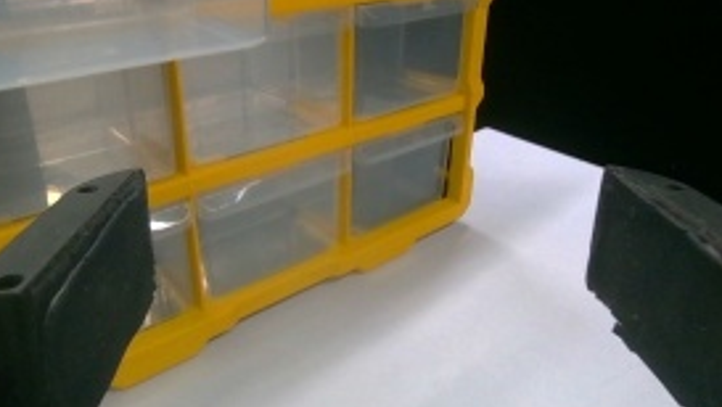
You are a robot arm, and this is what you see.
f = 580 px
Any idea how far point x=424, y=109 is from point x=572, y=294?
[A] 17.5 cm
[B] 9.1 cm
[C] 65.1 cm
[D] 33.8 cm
[A]

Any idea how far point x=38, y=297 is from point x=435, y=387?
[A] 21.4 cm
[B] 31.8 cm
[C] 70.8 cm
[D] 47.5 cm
[B]

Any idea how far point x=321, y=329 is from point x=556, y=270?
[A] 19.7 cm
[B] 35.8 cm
[A]

